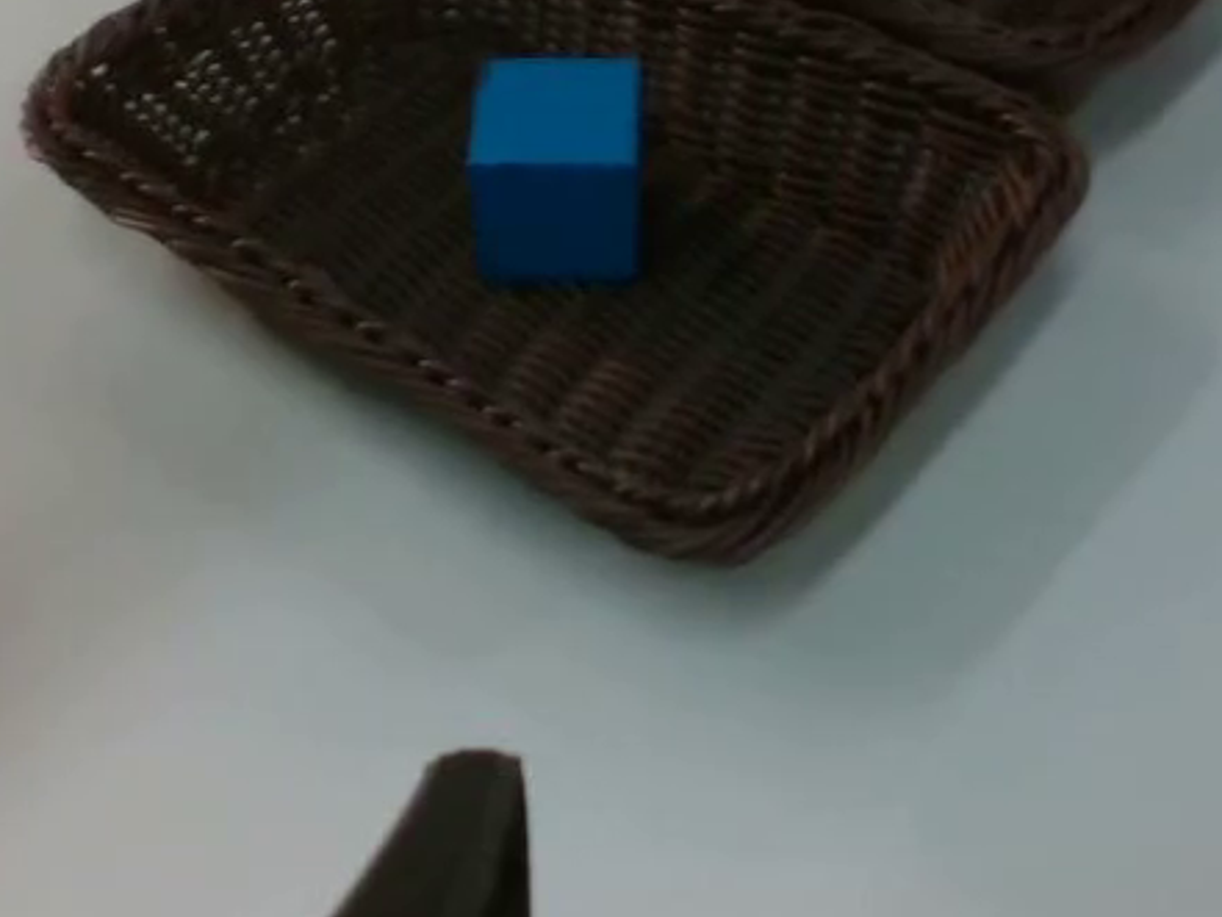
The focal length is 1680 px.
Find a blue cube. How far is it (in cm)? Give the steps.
Position in the image: (558, 120)
Edges: (555, 59), (555, 281)
Span in pixels = 281 - 59 = 222 px
True span ≈ 6.8 cm
Distance from the camera = focal length * true span / span in pixels = 1680 * 6.8 / 222 = 51.5 cm
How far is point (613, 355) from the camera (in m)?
0.513
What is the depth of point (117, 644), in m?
0.468
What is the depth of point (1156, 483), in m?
0.489
